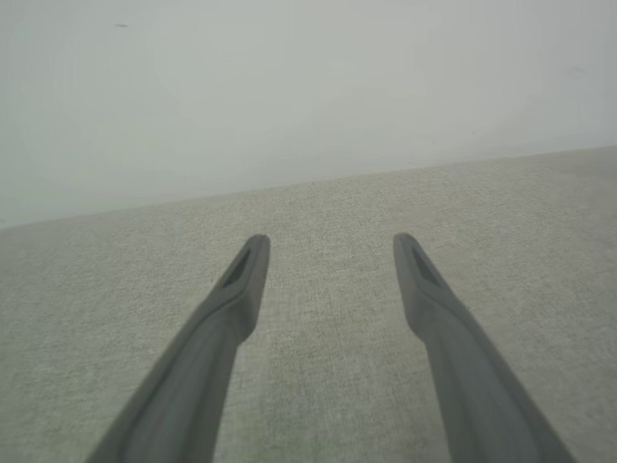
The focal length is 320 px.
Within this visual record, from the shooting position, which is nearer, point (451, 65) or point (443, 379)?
point (443, 379)

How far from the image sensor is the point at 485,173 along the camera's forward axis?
0.311 metres

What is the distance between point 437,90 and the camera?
45.0cm

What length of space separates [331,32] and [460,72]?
202 millimetres

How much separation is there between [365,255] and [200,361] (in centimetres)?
15.9

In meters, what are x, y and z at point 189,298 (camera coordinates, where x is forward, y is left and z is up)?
(0.201, 0.072, -0.040)

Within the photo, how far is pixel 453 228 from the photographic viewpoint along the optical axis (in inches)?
8.97

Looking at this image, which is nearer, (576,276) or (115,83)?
(576,276)

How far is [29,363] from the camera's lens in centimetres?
17.5

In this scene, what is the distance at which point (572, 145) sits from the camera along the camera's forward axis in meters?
0.515

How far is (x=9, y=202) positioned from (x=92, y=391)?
498mm

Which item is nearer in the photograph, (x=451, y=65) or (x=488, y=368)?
(x=488, y=368)

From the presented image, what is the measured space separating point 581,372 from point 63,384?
9.65 inches

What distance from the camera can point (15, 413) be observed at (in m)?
0.152

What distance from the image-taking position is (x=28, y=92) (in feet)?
1.372

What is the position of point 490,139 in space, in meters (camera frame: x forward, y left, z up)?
(0.499, -0.311, 0.158)

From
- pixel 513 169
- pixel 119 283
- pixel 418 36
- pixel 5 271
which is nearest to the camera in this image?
pixel 119 283

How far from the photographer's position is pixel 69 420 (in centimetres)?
14.6

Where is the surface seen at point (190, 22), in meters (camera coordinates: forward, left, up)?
(0.387, 0.144, 0.256)

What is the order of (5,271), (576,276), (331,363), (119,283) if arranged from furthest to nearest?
(5,271) > (119,283) > (576,276) > (331,363)

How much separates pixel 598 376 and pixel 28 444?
251 millimetres

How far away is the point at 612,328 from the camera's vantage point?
14.1cm

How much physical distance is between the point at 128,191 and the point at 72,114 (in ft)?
0.403
